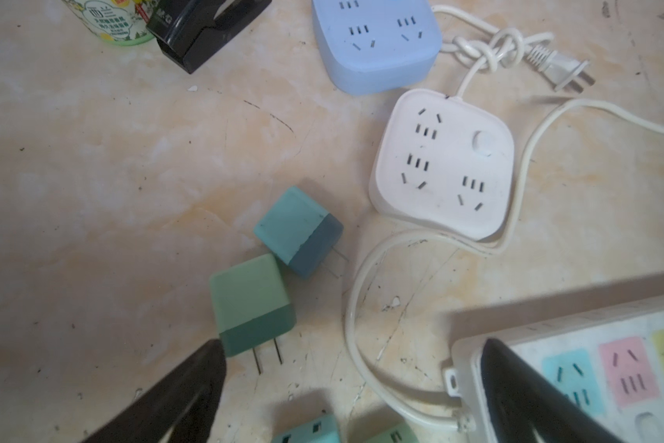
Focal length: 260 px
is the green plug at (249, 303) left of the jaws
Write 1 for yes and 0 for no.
1
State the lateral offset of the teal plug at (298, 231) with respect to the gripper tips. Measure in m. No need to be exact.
Left by 0.03 meters
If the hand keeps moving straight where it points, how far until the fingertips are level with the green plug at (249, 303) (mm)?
Around 53 millimeters
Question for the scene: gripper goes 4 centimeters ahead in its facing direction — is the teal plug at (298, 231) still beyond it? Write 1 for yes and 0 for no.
1
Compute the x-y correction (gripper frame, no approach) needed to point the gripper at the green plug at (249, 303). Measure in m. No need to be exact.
Left by 0.06 meters; down by 0.03 meters
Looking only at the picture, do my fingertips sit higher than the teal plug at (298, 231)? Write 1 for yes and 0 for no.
0
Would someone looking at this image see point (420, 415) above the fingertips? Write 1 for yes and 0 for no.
0
